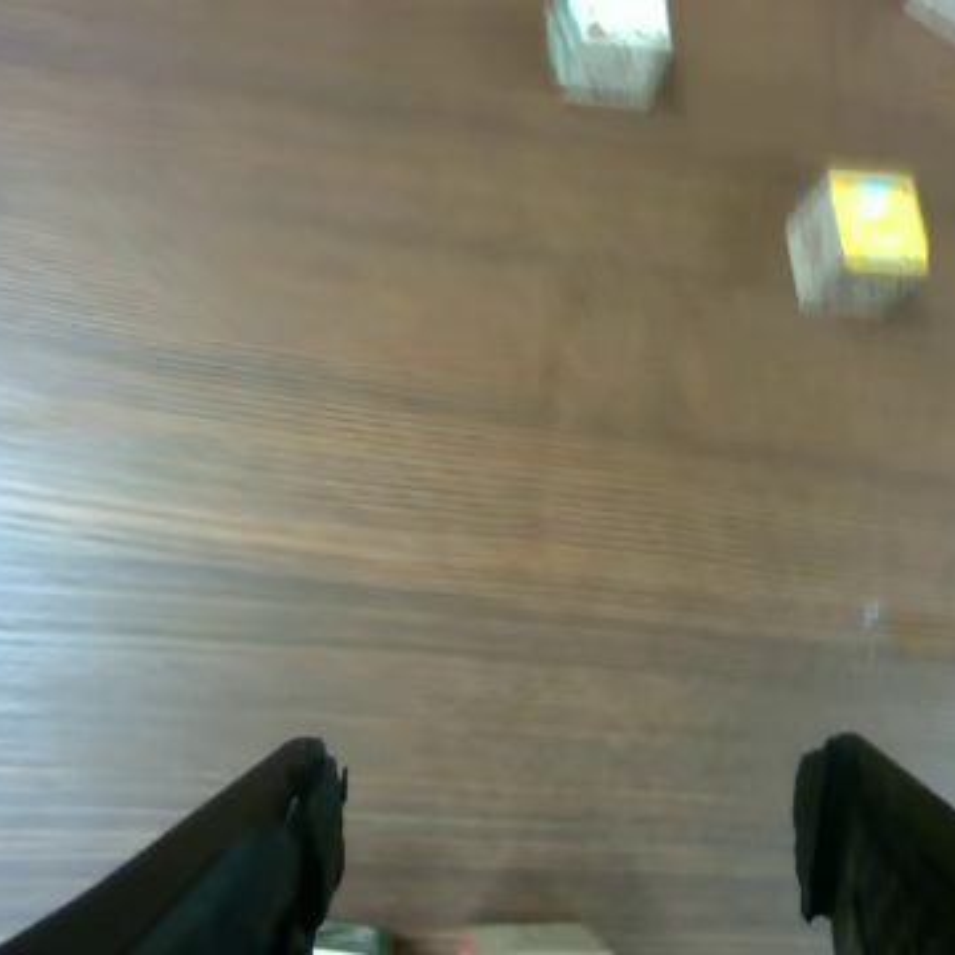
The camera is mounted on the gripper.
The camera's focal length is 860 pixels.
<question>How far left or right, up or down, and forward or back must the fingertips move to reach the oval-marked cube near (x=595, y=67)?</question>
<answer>0.4 cm right, 7.0 cm up and 23.5 cm forward</answer>
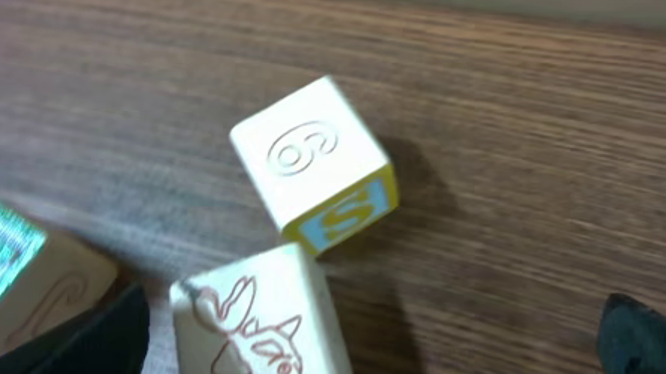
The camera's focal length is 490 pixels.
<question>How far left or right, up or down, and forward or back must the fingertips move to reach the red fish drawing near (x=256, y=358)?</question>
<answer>2.4 cm left, 1.0 cm down and 0.1 cm back</answer>
